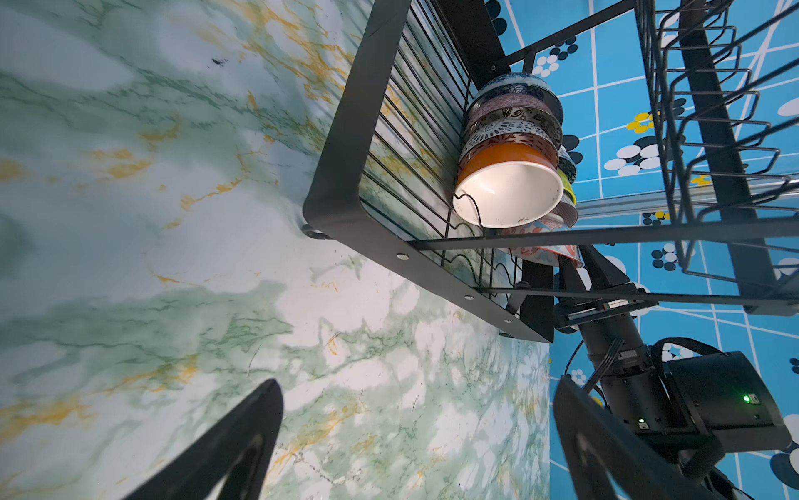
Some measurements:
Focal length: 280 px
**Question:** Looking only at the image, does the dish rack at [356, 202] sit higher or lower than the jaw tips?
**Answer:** In the image, the dish rack at [356, 202] appears higher than the jaw tips.

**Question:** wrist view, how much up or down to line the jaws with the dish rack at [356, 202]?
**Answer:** Go 1.6 in up.

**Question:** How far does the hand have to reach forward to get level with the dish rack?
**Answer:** 2.6 in ahead.

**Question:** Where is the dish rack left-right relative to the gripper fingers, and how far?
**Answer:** Should be 1.1 in to the left.

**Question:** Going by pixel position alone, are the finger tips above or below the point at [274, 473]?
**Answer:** The finger tips appear above the point at [274, 473] in the photo.

